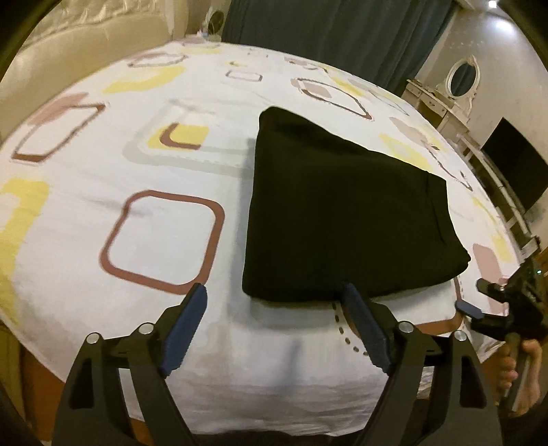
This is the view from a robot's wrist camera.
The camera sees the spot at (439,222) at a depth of 8.4in.
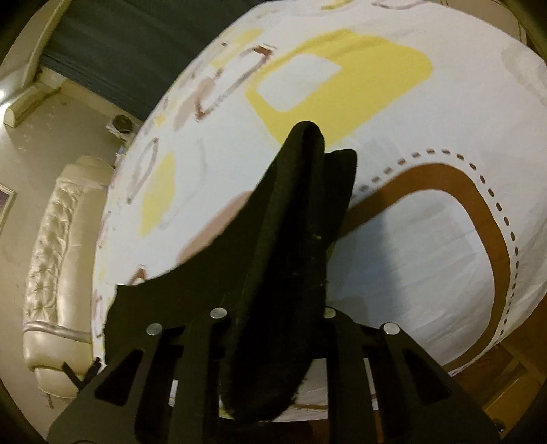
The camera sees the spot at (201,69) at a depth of 28.8in.
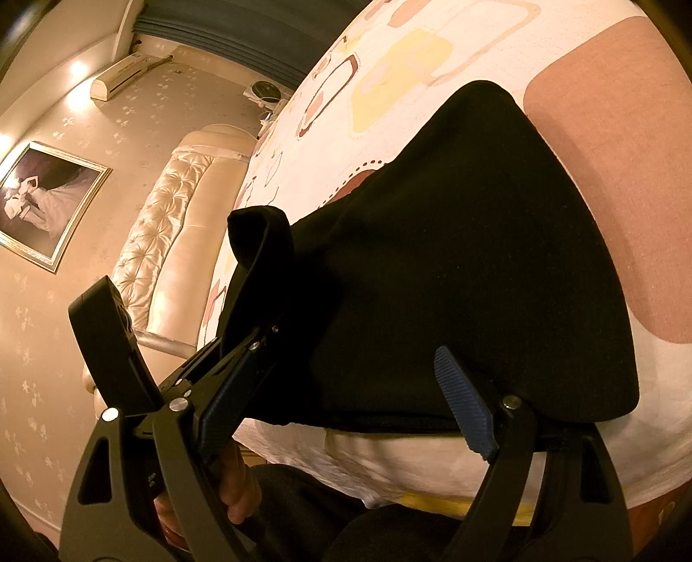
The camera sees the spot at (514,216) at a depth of 3.5in.
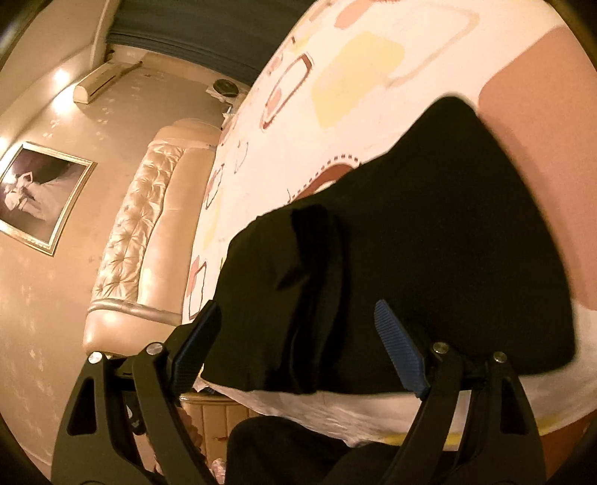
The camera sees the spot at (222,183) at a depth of 36.5in.
